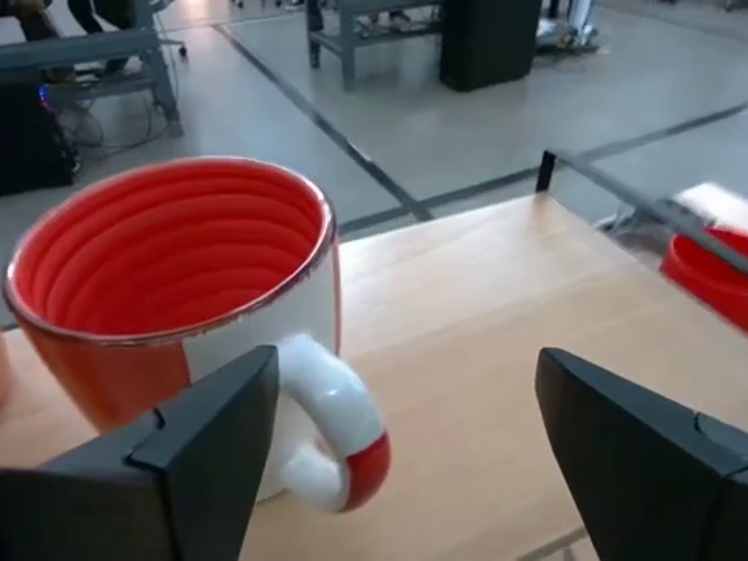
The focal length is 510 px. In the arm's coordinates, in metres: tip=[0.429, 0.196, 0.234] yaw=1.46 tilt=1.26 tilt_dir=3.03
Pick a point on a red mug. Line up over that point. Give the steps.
Red mug: at (183, 296)
Spot straight below the gripper: below the image
Error right in the image: about -0.080 m
Error up in the image: about 0.071 m
Image right, in the arm's axes = (cos(yaw), sin(yaw)) = (cos(1.46), sin(1.46)) = (0.111, 0.994)
Image up, in the arm's axes = (-sin(yaw), cos(yaw)) = (-0.994, 0.111)
Move = error right * image right + error up * image up = -0.080 * (0.111, 0.994) + 0.071 * (-0.994, 0.111) = (-0.079, -0.072) m
New position = tip + move = (0.429, 0.196) + (-0.079, -0.072) = (0.350, 0.124) m
Distance to move = sqrt((-0.079)^2 + (-0.072)^2) = 0.107 m
Lined up to begin with (within 0.02 m)? 0.107 >= 0.02, so no
